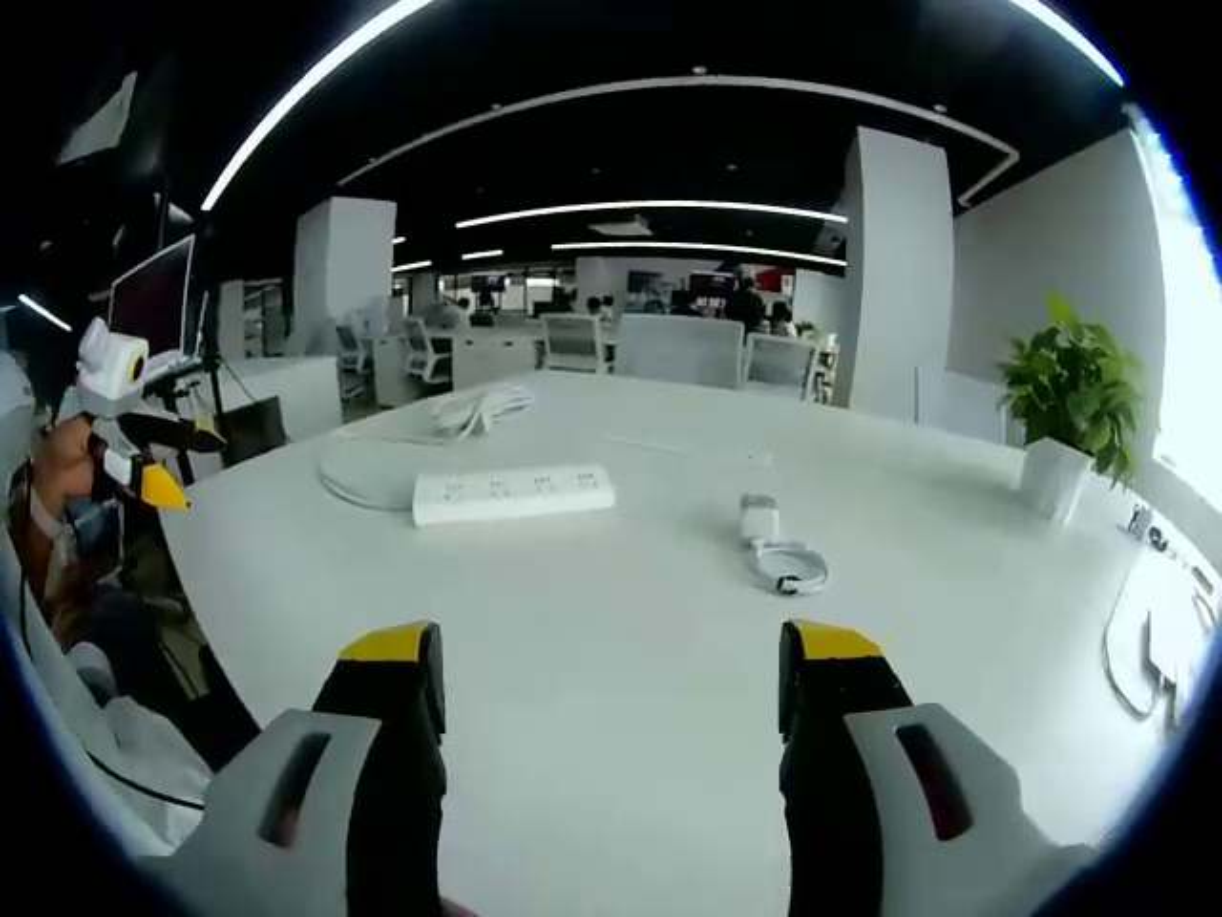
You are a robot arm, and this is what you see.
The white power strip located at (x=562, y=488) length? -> Estimated 7.8 in.
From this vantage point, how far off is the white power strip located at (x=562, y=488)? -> The camera is 15.8 in from the white power strip located at (x=562, y=488).
